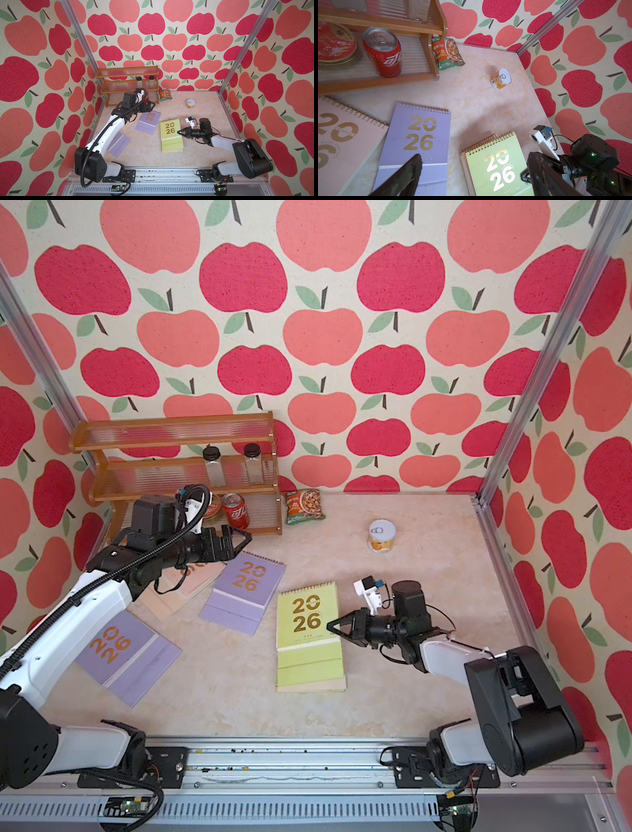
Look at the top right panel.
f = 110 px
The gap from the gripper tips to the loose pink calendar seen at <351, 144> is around 10.9 in.
